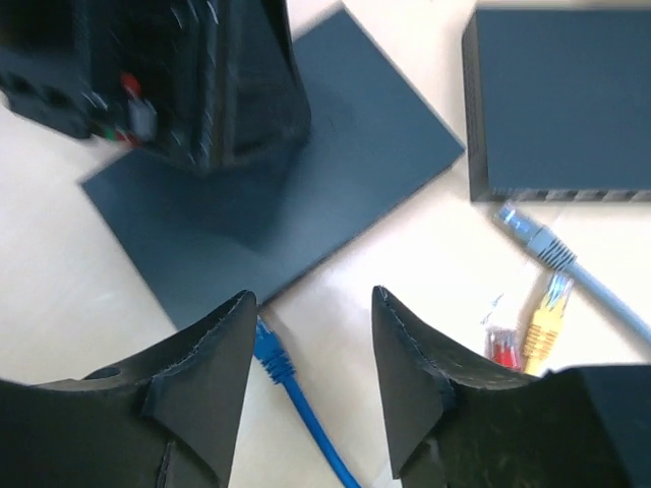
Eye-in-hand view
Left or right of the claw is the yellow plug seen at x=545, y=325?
right
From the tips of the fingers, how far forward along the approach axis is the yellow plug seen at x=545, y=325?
13 millimetres
